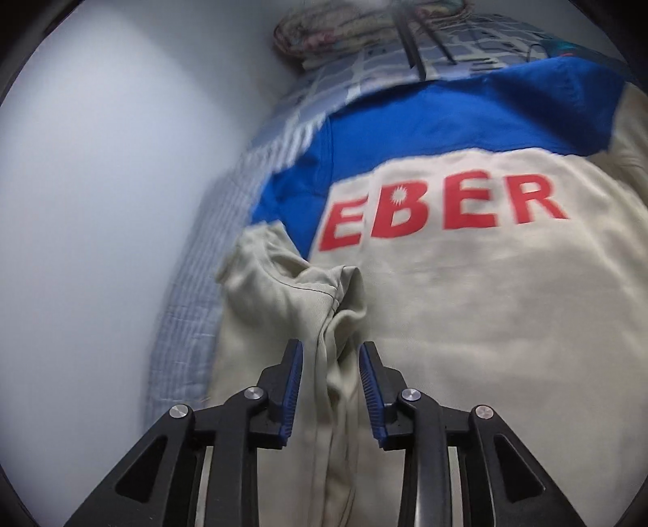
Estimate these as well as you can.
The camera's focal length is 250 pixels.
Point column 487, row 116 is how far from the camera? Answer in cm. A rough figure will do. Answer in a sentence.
The range from the camera to point column 487, row 116 is 17 cm.
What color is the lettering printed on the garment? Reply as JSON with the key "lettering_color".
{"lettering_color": "red"}
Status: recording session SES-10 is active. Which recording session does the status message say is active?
The active recording session is SES-10.
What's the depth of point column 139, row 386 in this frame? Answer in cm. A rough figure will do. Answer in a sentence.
Point column 139, row 386 appears at a camera distance of 33 cm.
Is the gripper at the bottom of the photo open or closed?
Open
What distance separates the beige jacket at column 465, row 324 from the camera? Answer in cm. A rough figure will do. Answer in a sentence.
The depth of the beige jacket at column 465, row 324 is 13 cm.
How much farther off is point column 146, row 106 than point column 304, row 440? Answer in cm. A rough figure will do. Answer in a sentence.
Compared with point column 304, row 440, point column 146, row 106 is farther from the lens by 22 cm.
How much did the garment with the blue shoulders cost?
The photo can't tell us what the garment cost.
